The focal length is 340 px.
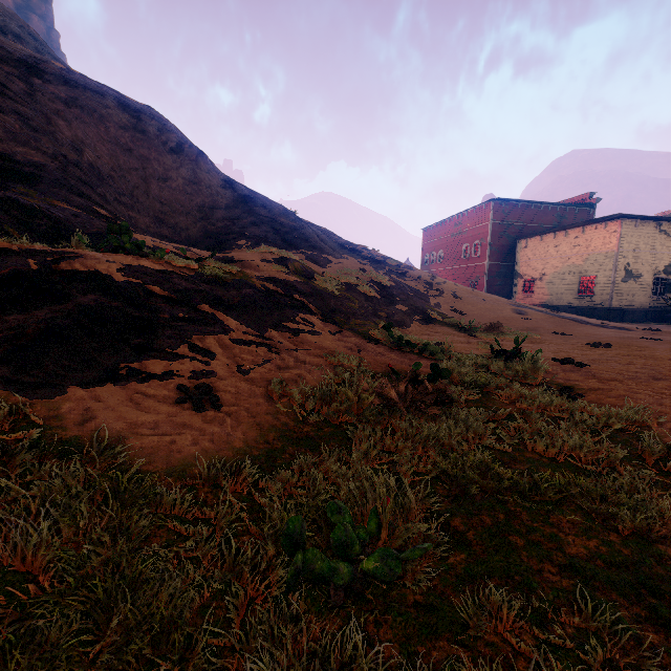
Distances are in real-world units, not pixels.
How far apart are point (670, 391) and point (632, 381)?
2.15ft

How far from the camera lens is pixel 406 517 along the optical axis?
1.88m

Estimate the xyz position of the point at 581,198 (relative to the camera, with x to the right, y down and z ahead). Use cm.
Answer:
(2684, -1494, 3662)

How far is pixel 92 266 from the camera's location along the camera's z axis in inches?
164

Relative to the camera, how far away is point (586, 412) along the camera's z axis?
403 cm

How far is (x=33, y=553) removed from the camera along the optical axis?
4.87 ft

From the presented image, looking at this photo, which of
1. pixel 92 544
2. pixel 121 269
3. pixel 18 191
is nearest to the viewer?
pixel 92 544

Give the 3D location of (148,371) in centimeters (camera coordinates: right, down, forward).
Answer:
(-184, 35, 329)

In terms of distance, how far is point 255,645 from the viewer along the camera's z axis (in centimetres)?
124

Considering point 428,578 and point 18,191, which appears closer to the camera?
point 428,578

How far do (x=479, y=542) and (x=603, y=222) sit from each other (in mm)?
30143

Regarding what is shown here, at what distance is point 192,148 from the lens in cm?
1661

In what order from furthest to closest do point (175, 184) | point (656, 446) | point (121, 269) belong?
1. point (175, 184)
2. point (121, 269)
3. point (656, 446)

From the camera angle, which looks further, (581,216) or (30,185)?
(581,216)

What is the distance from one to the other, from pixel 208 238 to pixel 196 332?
1108 cm

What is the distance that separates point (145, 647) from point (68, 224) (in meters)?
7.84

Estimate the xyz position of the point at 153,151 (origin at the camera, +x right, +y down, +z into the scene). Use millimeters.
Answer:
(-7684, -7772, 14172)

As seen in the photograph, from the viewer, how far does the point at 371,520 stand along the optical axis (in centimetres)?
173

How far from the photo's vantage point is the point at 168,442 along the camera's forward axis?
2428 millimetres

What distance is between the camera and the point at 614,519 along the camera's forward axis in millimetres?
2045

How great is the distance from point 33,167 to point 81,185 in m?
1.17

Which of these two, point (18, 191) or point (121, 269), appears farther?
point (18, 191)

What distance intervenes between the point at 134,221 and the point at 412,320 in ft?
32.7
